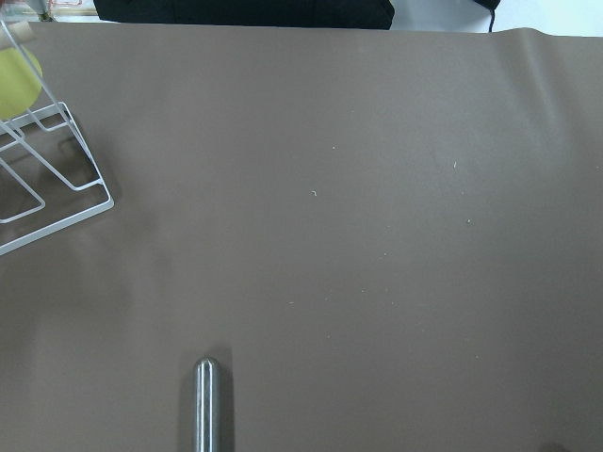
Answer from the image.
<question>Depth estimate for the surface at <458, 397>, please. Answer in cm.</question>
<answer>42.8 centimetres</answer>
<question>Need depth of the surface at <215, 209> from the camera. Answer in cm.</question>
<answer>46.2 centimetres</answer>
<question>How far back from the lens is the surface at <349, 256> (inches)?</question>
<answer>18.3 inches</answer>
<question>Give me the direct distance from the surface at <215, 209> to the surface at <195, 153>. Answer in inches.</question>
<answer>2.8 inches</answer>
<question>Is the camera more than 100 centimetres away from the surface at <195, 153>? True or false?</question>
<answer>false</answer>
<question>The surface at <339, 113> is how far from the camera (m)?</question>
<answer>0.526 metres</answer>
